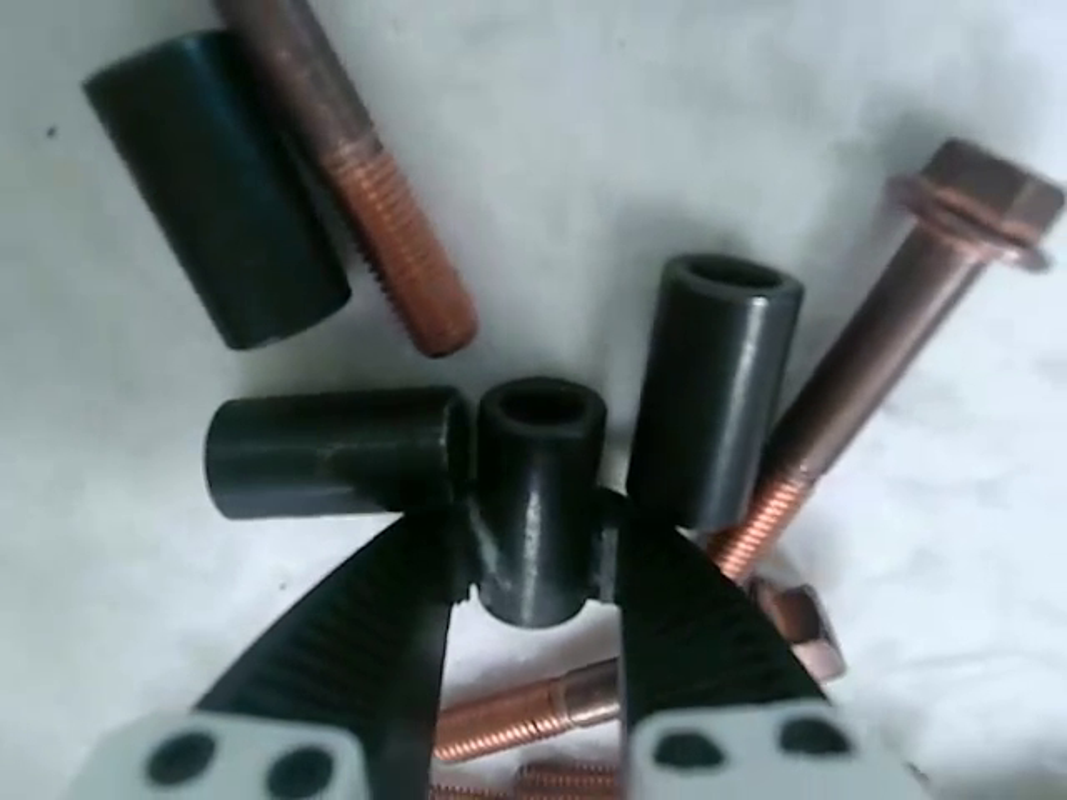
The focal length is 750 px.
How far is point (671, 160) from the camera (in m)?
0.098
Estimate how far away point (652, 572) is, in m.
0.106
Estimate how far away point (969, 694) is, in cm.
13.8
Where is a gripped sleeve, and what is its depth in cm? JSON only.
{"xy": [539, 484], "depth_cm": 10.9}
